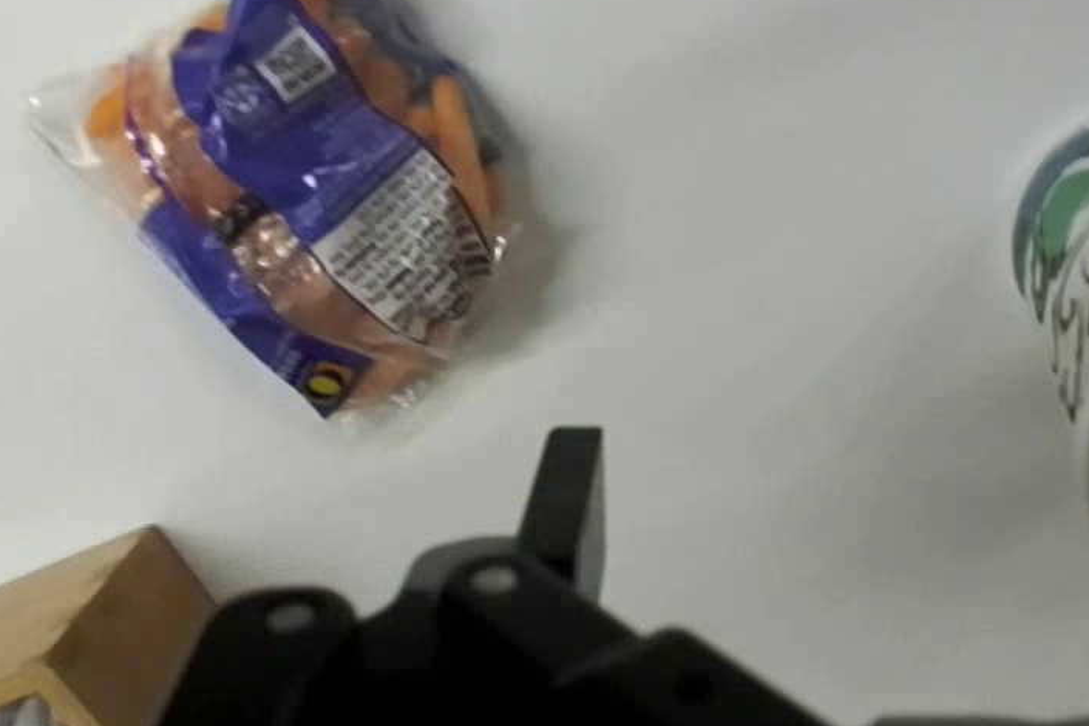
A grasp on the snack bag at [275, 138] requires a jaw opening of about 9.1 centimeters.
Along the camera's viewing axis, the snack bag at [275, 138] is 25.1 centimeters out.
